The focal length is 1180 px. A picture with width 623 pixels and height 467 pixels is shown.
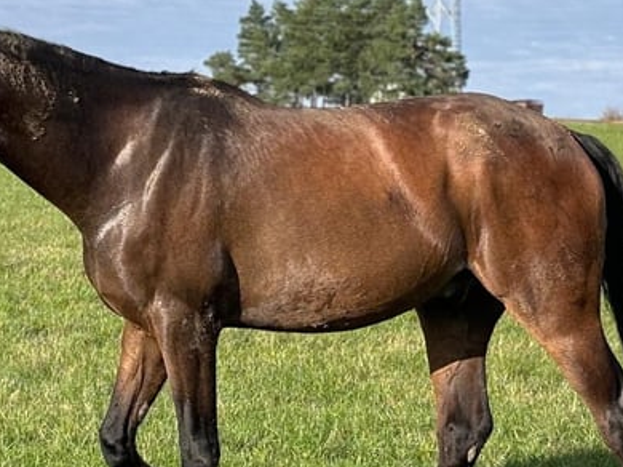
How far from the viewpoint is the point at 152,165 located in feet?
16.4

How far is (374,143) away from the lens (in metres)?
5.35

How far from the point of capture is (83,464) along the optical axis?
21.8 ft

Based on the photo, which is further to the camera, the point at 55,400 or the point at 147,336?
the point at 55,400

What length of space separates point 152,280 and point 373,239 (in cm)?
99

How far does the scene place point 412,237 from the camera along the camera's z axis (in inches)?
206

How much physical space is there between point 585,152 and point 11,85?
2683mm

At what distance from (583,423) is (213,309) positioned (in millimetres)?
4029

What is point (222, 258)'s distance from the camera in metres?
4.99

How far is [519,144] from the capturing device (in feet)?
17.7

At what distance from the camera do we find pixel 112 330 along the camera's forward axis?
36.0 feet

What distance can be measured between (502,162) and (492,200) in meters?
0.18

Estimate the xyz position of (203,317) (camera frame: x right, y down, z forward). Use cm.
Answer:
(-45, 35, 494)

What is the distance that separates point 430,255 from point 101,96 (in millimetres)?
1613

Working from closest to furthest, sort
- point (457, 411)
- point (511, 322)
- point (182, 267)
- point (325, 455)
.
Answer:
1. point (182, 267)
2. point (457, 411)
3. point (325, 455)
4. point (511, 322)

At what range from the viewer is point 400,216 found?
5.22 meters

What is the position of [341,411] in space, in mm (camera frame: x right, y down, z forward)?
(201, 1216, 8067)

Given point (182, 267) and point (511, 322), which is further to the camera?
point (511, 322)

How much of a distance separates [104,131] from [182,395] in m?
1.18

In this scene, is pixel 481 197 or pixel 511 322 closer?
pixel 481 197

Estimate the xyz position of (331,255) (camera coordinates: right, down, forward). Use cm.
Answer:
(9, 9, 514)

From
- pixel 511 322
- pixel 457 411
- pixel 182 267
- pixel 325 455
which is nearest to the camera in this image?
pixel 182 267

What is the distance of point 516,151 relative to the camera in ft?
17.6
